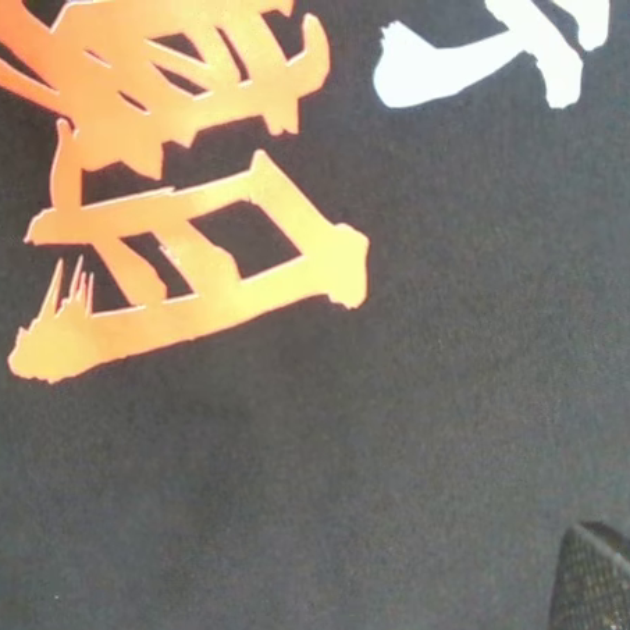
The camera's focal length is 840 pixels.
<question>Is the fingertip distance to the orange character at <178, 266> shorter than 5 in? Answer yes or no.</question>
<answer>Yes.</answer>
